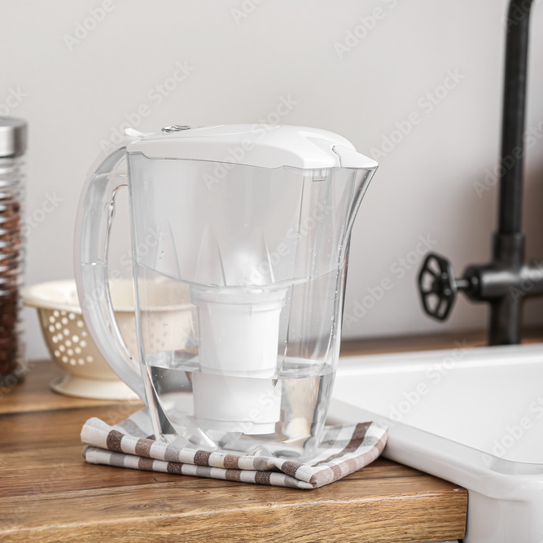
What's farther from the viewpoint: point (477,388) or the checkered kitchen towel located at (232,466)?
point (477,388)
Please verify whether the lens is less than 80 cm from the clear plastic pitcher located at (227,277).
no
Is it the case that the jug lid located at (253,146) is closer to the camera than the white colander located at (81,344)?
yes
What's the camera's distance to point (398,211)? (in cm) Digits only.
152.7
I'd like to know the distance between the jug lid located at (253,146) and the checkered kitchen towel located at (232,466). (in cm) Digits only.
24.5
